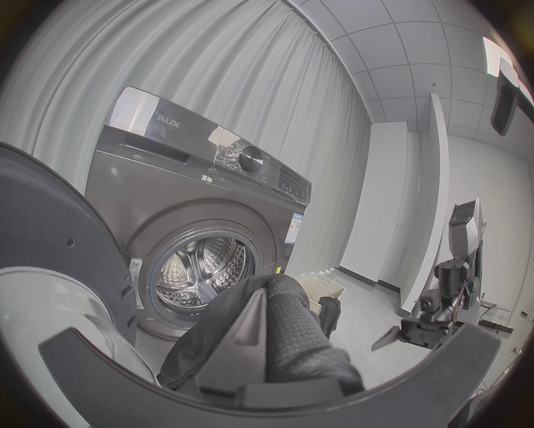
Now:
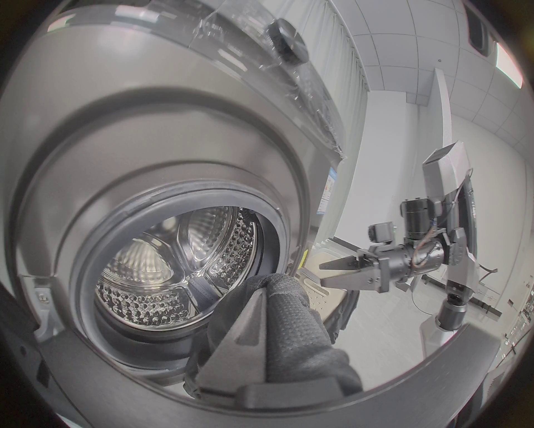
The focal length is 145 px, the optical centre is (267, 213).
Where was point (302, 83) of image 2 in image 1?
[260, 177]
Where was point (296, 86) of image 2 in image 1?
[255, 181]
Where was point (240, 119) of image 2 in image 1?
[228, 203]
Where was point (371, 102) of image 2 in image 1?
[374, 134]
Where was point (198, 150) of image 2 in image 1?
[212, 216]
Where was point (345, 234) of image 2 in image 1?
[351, 265]
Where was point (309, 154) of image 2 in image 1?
[270, 210]
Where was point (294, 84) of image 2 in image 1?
[254, 181]
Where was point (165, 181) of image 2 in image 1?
[200, 227]
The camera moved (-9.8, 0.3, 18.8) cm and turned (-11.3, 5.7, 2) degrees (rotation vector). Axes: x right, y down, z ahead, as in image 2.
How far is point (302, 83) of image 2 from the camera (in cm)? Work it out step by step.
Match in image 1: (260, 177)
Lens distortion: too large to triangulate
Depth by eye ≈ 13.4 cm
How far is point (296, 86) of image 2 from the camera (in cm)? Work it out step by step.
Match in image 1: (255, 181)
Lens distortion: too large to triangulate
Depth by eye ≈ 12.8 cm
